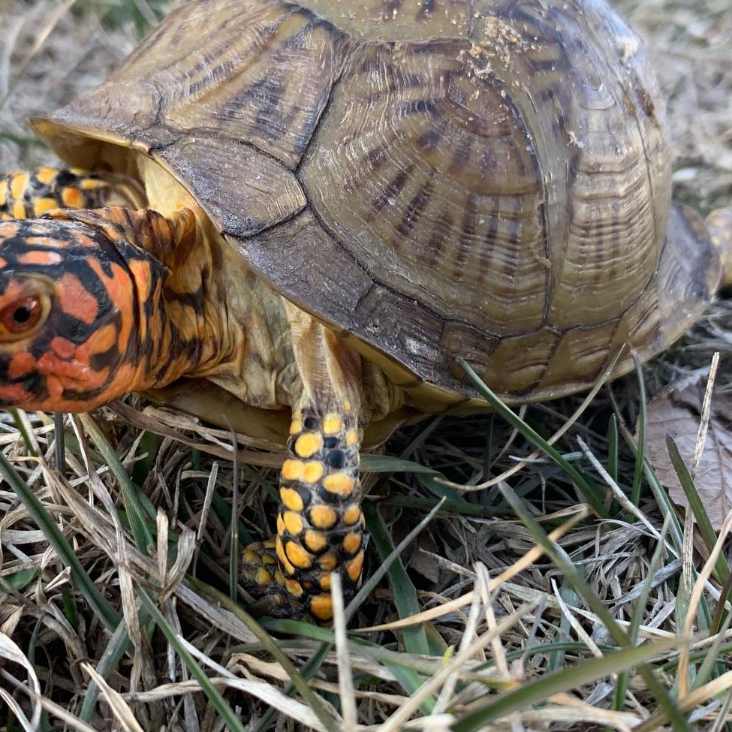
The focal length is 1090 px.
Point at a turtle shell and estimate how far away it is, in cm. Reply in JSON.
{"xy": [422, 158], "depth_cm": 18.0}
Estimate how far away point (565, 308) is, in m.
0.193
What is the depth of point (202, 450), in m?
0.184
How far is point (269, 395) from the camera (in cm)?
18.4
